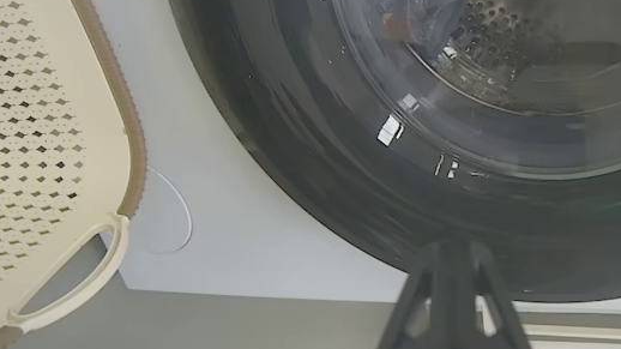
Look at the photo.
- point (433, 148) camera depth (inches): 16
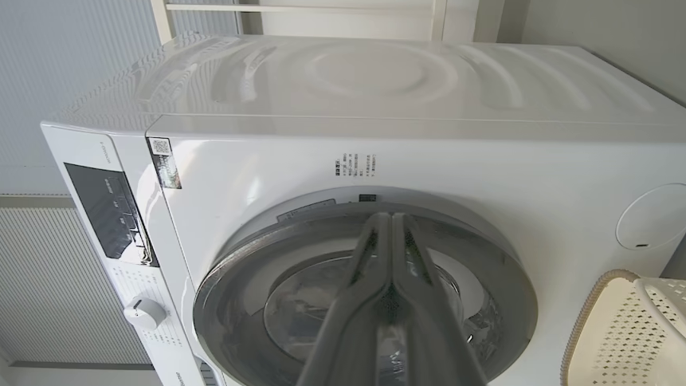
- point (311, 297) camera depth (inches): 21
